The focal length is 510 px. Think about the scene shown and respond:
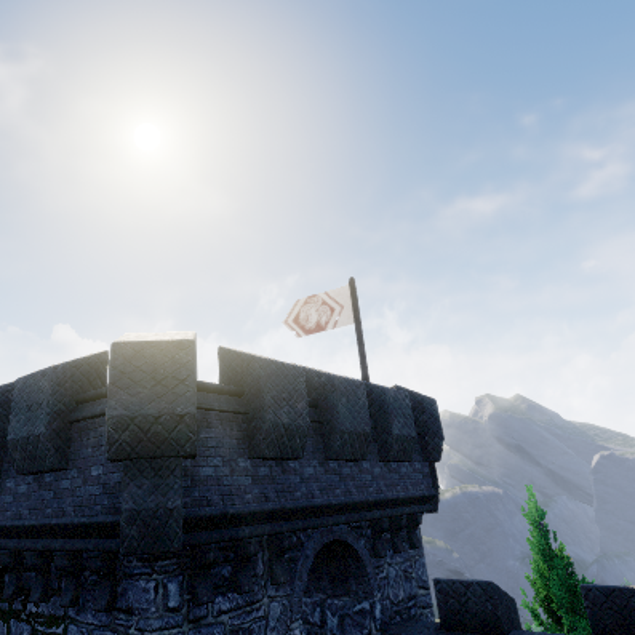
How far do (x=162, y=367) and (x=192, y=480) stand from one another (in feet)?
6.24

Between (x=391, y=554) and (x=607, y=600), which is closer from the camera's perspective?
(x=607, y=600)

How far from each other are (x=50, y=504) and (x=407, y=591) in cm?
936

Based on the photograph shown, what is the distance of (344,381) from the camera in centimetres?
1220

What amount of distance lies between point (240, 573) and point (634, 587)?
731cm

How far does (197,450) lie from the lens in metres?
8.28

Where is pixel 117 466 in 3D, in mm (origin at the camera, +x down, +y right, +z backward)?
(2438, -3253, -8149)

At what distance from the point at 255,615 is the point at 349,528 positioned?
12.0 feet

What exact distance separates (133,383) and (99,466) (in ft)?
5.53

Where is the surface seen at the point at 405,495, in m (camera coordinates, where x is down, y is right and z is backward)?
(4.68, 2.19, -14.21)

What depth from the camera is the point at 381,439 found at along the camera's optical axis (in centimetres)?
1373

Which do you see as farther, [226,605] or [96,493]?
[226,605]

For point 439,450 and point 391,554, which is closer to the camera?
point 391,554

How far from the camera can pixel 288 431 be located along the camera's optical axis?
10.0m

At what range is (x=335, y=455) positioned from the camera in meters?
11.5

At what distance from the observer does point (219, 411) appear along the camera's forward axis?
922cm

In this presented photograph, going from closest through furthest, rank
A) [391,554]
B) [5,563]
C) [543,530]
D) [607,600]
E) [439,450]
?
[5,563] → [607,600] → [391,554] → [439,450] → [543,530]

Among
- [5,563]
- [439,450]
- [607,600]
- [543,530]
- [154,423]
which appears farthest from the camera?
[543,530]

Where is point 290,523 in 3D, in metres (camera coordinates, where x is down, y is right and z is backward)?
(4.00, -0.60, -10.24)

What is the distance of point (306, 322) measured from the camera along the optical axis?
18460 mm

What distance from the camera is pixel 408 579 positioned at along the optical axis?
14293 millimetres

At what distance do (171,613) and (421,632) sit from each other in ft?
21.5

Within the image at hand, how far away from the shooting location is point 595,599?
1096cm
